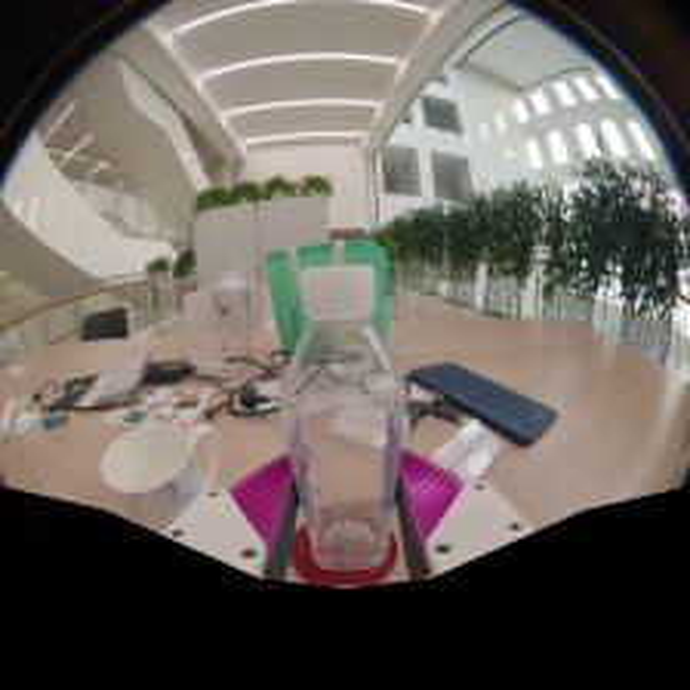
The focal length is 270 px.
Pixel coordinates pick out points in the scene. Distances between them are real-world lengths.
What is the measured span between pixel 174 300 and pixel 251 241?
51.82 inches

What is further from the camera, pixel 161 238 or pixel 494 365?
pixel 161 238

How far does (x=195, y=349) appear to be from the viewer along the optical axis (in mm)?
738

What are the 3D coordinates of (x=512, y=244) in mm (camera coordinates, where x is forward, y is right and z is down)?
(2104, 1604, -952)

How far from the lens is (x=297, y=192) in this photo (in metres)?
2.748

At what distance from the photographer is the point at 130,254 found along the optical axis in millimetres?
3446

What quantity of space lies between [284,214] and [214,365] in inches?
101.56

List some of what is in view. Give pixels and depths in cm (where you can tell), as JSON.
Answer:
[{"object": "round red disc", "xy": [346, 577]}, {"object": "light wooden table", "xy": [556, 365], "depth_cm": 52.0}, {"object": "white mug", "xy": [155, 466], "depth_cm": 17.9}, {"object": "dark keyboard", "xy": [482, 398], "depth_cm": 38.8}, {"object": "clear plastic water bottle", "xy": [343, 432]}]

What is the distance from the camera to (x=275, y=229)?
2.684 m

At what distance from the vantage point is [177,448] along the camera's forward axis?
0.181m

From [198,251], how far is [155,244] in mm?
3016

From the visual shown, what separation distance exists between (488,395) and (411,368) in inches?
7.82

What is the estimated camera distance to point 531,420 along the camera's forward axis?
0.309 meters

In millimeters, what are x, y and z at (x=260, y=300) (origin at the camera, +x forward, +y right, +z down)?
(1006, -337, -169)

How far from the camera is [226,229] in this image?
8.586ft

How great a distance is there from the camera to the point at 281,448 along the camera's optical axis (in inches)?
12.48

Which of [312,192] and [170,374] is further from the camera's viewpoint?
[312,192]

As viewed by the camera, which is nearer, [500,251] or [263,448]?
[263,448]
